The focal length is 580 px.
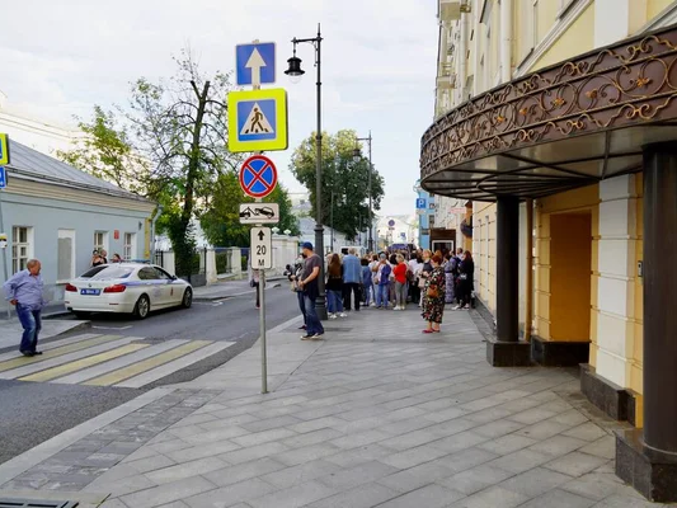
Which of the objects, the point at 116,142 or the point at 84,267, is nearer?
the point at 84,267

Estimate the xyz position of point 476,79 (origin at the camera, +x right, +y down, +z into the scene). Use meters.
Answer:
(3.92, -4.94, 16.45)

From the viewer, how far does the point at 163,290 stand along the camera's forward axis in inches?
626

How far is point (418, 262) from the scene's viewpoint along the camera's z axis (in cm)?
1921

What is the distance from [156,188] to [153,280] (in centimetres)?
1236

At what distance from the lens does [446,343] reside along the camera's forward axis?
10460mm

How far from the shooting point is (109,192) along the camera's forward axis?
20584 mm

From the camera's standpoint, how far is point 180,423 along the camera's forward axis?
5.64 m

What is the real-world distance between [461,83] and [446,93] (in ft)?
48.5

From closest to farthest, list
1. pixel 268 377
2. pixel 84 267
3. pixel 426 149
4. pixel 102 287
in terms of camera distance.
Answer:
pixel 426 149, pixel 268 377, pixel 102 287, pixel 84 267

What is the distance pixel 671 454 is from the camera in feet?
12.9

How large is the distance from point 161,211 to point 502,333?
21.4 meters

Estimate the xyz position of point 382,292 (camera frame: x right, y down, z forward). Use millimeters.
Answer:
(1335, 1166, 17434)

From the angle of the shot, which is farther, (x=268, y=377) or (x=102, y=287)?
(x=102, y=287)

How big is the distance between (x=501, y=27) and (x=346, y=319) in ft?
24.8

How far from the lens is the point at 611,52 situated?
132 inches

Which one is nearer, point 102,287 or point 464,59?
point 102,287

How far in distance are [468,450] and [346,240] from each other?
206ft

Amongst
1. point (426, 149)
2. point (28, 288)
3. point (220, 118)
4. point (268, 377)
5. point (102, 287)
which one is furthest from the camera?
point (220, 118)

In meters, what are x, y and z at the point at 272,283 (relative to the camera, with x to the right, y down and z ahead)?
(-3.64, 1.64, 31.81)

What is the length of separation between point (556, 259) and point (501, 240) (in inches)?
34.1

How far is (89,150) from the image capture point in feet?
98.7

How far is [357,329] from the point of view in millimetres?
12619
